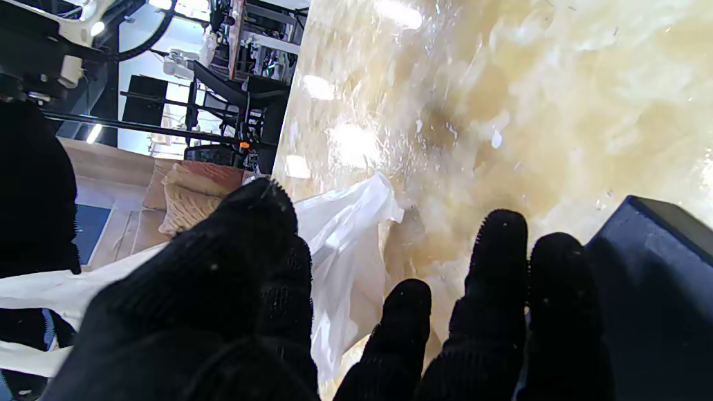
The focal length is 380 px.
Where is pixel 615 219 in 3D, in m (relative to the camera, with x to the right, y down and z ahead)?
(0.097, 0.007, 0.143)

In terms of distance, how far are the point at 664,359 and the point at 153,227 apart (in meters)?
0.934

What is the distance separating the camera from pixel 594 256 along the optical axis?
0.489 feet

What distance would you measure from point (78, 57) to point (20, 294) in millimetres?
129

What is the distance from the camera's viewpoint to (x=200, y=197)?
1049 millimetres

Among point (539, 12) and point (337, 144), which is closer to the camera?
point (539, 12)

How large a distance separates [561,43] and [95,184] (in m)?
1.031

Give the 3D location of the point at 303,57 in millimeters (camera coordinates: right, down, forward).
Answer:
(-107, -285, 760)

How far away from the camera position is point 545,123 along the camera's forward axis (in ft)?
0.693

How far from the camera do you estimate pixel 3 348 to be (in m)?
0.191

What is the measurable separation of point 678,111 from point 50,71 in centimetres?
28.1

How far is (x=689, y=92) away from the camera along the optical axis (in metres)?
0.151

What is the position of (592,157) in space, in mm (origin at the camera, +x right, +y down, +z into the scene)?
(113, -21, 183)

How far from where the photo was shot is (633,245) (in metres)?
0.136

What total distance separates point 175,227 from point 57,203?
2.334ft

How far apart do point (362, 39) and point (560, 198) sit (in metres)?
0.364

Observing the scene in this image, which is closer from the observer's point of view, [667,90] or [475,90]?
[667,90]

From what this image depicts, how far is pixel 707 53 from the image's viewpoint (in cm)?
14.7

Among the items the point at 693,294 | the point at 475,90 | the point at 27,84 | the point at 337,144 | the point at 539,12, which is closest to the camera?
the point at 693,294

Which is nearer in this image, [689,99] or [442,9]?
[689,99]

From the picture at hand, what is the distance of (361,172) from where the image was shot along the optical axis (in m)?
0.425

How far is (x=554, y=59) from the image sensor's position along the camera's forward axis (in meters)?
0.211

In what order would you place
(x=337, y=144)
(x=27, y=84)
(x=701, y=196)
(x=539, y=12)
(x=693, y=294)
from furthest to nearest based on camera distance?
(x=337, y=144) → (x=539, y=12) → (x=27, y=84) → (x=701, y=196) → (x=693, y=294)
